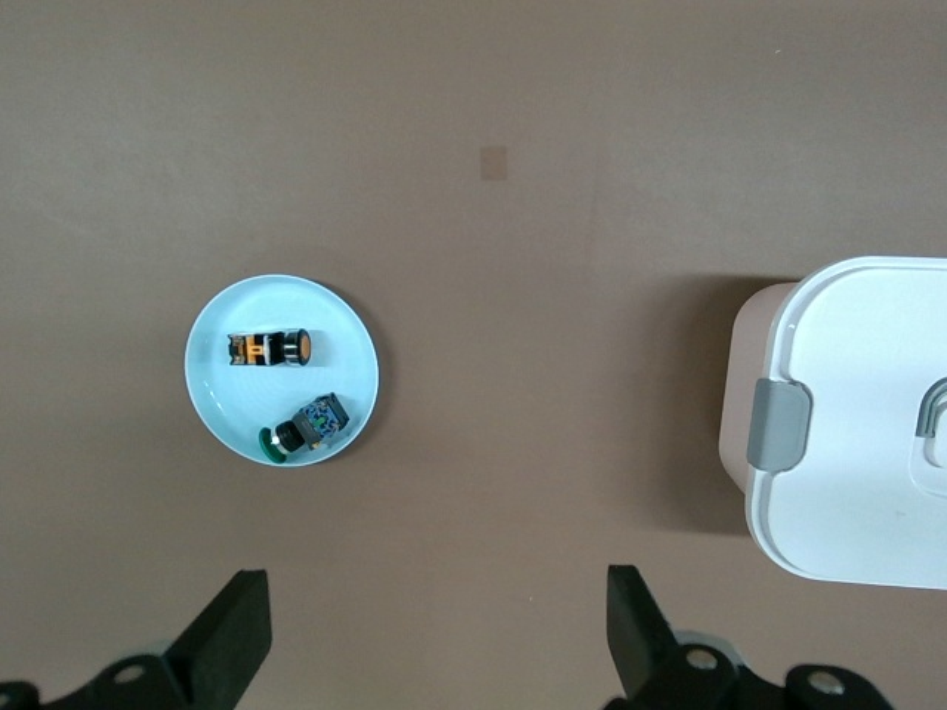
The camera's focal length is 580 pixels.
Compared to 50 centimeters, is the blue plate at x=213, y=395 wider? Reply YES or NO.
NO.

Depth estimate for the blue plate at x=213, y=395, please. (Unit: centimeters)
~56.2 centimeters.

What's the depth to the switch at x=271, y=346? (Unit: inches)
~20.4 inches.

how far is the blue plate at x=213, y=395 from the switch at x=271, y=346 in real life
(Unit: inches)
~3.8 inches.

